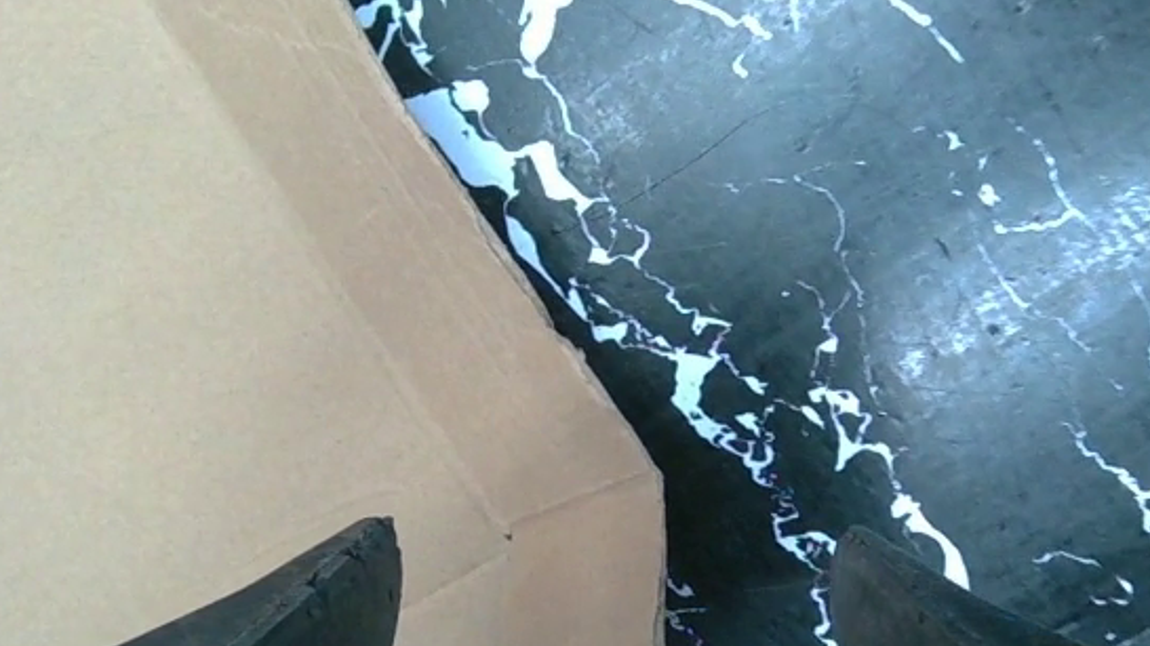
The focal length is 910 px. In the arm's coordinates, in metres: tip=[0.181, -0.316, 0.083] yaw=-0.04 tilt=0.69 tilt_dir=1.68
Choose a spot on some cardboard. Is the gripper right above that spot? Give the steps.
Cardboard: at (148, 329)
Going straight down, the gripper lands at: (633, 495)
Offset right in the picture ~ -0.122 m
Offset up in the picture ~ 0.029 m
Picture right, in the arm's axes = (cos(yaw), sin(yaw)) = (cos(-0.04), sin(-0.04)) = (0.999, -0.040)
Picture up, in the arm's axes = (-sin(yaw), cos(yaw)) = (0.040, 0.999)
Move = offset right * picture right + offset up * picture up = -0.122 * (0.999, -0.040) + 0.029 * (0.040, 0.999) = (-0.121, 0.034) m
Goal = tip + move = (0.181, -0.316) + (-0.121, 0.034) = (0.060, -0.282) m
Length of the move = sqrt((-0.121)**2 + 0.034**2) = 0.126 m
Lined up (within 0.02 m)? 0.126 >= 0.02, so no
